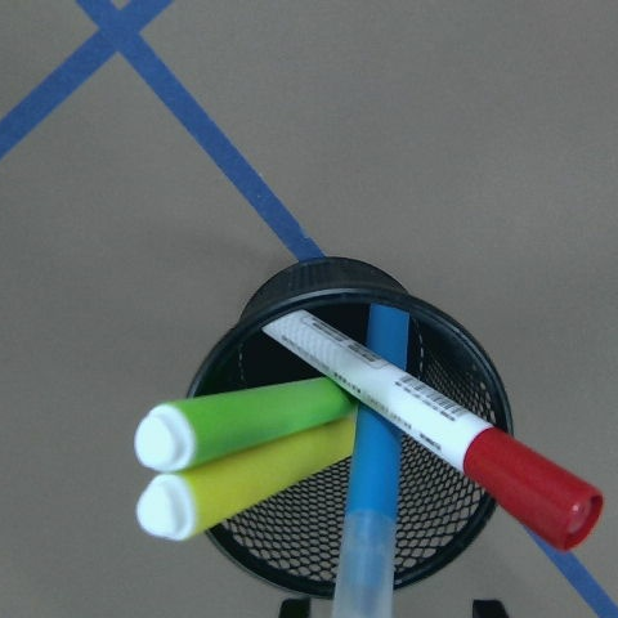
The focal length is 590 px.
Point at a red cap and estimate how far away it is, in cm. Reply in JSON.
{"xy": [543, 496], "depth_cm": 13.2}
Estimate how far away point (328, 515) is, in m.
0.194
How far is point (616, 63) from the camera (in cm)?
23.4
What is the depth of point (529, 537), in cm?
27.2
